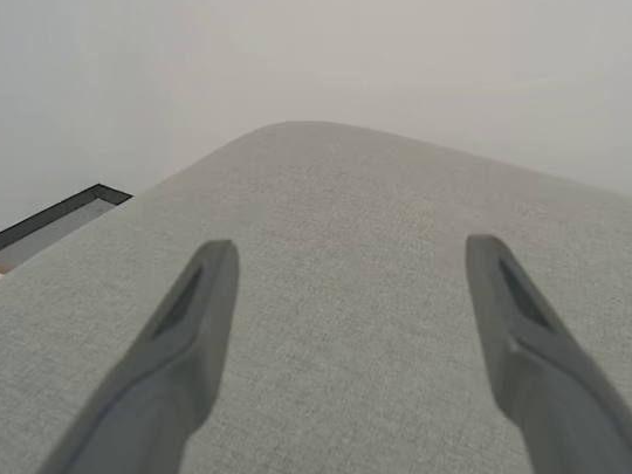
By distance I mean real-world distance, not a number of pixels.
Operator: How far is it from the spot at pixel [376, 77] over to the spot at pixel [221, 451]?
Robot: 0.59 metres
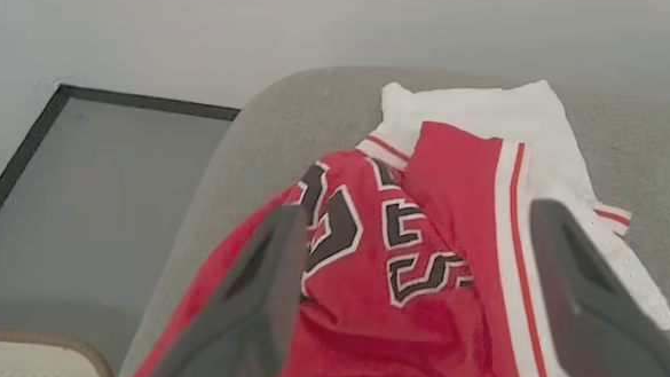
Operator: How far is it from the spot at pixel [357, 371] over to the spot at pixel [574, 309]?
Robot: 0.23 metres
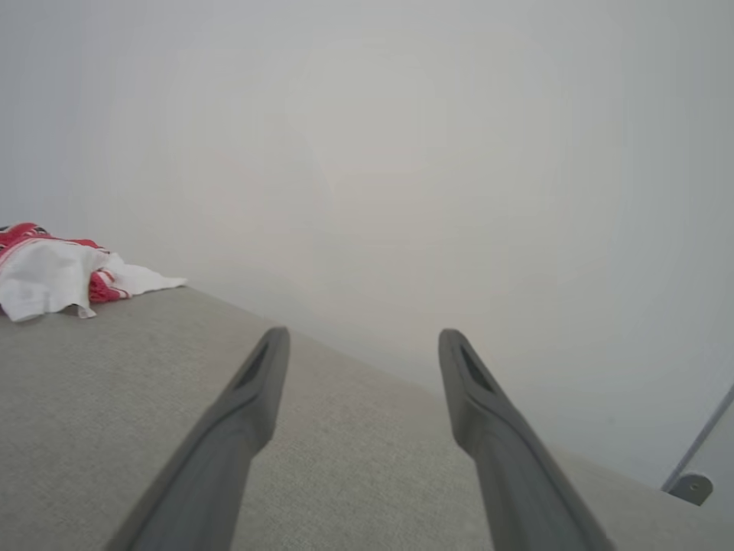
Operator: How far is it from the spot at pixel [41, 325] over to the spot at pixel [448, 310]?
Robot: 0.48 metres
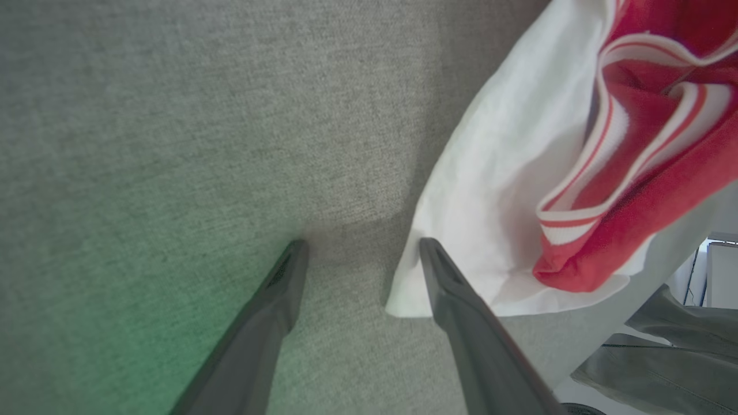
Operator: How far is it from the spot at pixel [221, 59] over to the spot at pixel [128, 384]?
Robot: 0.11 metres
